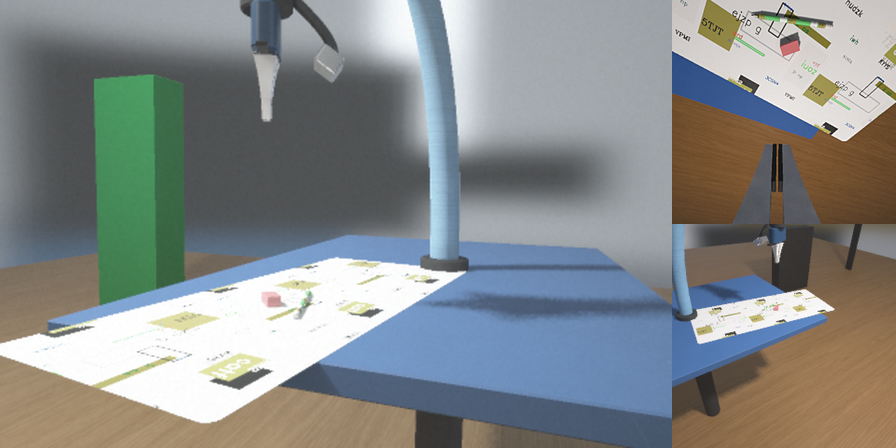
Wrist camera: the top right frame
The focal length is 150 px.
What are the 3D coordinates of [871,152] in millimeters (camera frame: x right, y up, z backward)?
(884, -413, -1575)

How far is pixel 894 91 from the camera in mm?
339

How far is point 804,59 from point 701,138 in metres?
1.435

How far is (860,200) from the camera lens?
2167 mm

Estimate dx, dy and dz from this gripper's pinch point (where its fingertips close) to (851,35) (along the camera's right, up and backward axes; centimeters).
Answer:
(12.2, 15.8, -18.1)

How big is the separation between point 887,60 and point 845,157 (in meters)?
1.506

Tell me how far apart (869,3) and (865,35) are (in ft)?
0.154

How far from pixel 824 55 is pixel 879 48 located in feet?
0.330

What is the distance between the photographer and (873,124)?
136.1 cm

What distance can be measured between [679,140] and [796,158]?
3.888 ft

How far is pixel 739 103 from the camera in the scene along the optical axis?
0.344 metres

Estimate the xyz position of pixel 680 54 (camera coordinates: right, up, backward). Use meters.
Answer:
(-0.199, 0.110, -0.278)

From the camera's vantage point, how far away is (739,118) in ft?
4.188

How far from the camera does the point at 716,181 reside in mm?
1830

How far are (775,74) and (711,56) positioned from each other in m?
0.127

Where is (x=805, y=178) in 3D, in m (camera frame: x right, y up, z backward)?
(0.260, -0.809, -1.832)

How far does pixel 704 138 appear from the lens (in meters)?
1.405

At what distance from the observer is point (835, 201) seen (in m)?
2.178

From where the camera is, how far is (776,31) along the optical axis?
26.3cm
